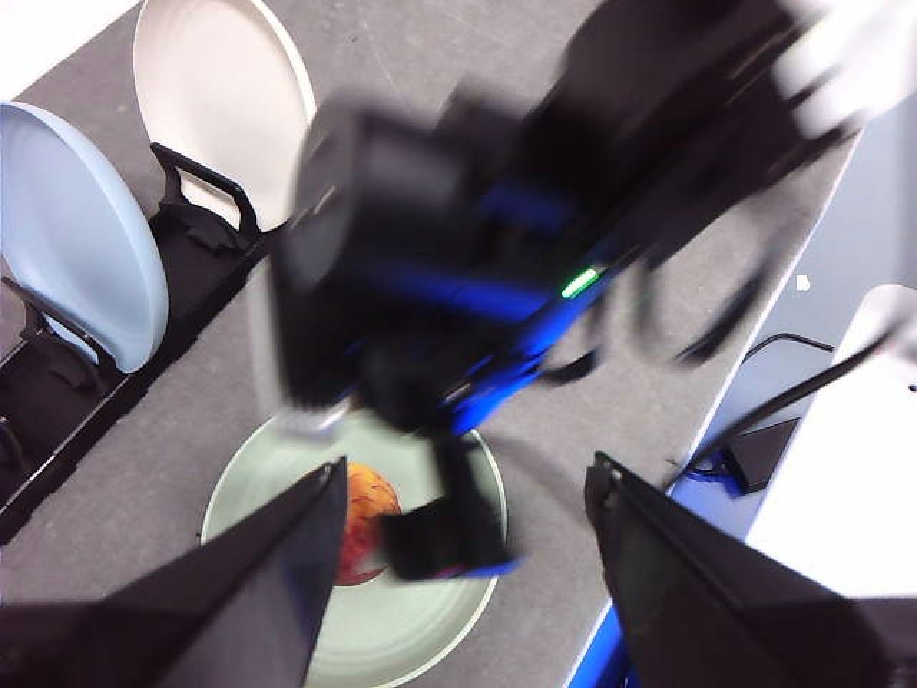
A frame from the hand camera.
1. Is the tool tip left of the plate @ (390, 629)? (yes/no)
no
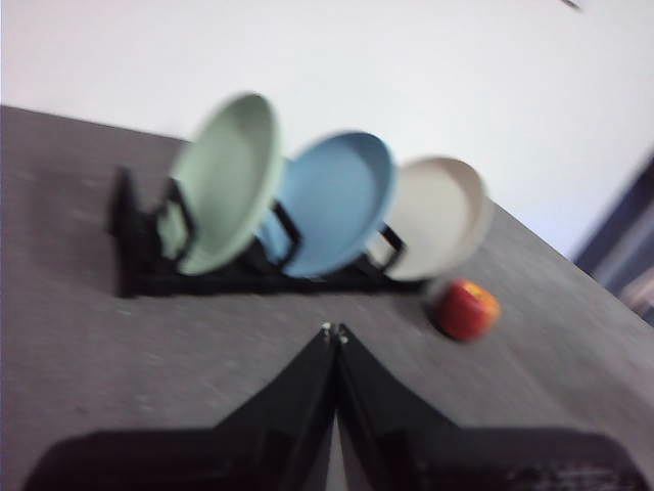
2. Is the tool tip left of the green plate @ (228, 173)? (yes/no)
no
